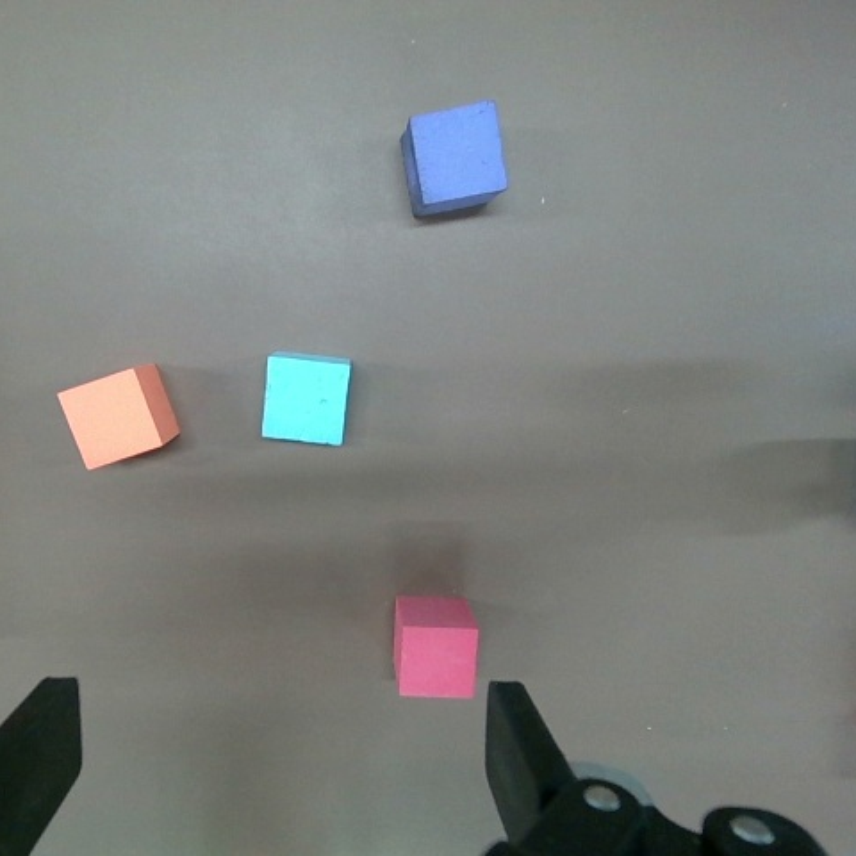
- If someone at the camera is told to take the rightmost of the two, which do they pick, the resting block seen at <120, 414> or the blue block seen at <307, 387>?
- The blue block
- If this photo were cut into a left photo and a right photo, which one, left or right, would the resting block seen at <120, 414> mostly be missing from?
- Right
